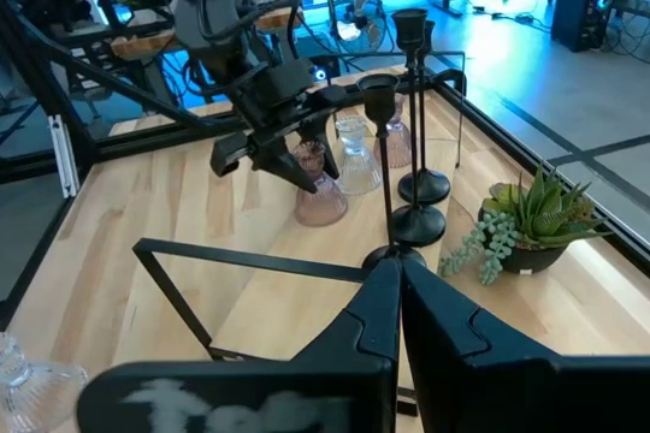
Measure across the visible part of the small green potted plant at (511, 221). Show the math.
Real size: about 10.8 cm
Edge pixels: (496, 184), (532, 272)
Apparent size = sqrt((532 - 496)^2 + (272 - 184)^2) = 95 px
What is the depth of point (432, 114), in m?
0.787
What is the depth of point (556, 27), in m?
3.457
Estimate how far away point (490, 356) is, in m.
0.059
